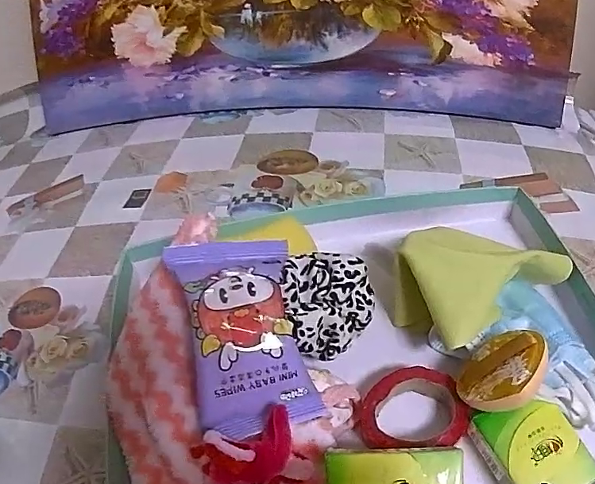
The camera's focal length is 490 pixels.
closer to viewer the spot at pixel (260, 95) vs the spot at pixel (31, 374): spot at pixel (31, 374)
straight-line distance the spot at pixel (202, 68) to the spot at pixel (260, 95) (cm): 7
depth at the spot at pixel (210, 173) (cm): 43
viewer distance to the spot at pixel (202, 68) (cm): 50
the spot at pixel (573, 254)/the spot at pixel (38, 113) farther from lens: spot at pixel (38, 113)
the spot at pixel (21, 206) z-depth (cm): 45
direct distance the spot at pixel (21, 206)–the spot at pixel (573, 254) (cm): 51
